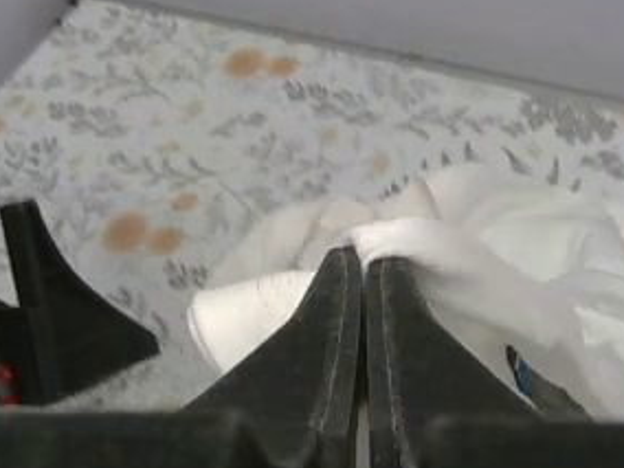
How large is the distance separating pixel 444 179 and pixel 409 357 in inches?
23.25

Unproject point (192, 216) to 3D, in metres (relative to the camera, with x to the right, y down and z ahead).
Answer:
(-0.098, -0.015, 0.721)

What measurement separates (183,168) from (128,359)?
0.30m

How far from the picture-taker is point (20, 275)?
16.81 inches

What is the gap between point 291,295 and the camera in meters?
0.16

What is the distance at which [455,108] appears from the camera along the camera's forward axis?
0.72 metres

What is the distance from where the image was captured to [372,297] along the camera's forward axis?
11.9 centimetres

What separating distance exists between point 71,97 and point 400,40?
32.5cm

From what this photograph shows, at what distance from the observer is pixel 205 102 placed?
797 mm

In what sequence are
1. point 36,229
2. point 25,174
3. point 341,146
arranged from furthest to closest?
point 25,174 → point 341,146 → point 36,229

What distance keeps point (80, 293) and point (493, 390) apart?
0.39m

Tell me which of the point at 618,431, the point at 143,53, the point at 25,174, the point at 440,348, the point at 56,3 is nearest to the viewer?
the point at 618,431

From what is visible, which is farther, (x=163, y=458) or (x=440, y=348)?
(x=440, y=348)

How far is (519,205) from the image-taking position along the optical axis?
64.5cm

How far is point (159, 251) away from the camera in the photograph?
0.71 metres

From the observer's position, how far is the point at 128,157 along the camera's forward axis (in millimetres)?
779

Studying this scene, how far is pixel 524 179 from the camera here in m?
0.66

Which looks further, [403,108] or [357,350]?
[403,108]

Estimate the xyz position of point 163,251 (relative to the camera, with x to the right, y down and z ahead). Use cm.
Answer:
(-11.8, 1.3, 70.7)

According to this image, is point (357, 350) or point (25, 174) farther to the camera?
point (25, 174)

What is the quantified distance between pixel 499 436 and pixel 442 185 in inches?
25.52

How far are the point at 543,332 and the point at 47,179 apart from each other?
677 mm

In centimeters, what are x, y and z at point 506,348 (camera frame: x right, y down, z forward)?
(4.0, 2.3, 17.7)
